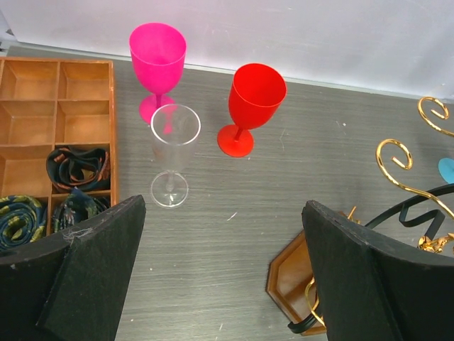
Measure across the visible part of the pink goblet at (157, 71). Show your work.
Real size ≈ 7.0 cm
Endpoints: (136, 75), (182, 68)
Size in the image = √((182 − 136)² + (75 − 68)²) = 47 px
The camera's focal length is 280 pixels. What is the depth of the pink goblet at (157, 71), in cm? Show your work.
Depth = focal length × real size / size in the image = 280 × 7.0 / 47 = 41.7 cm
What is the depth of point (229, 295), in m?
0.44
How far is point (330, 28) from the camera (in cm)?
56.0
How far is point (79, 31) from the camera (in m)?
0.54
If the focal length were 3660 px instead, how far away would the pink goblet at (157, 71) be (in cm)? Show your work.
Depth = focal length × real size / size in the image = 3660 × 7.0 / 47 = 545.1 cm
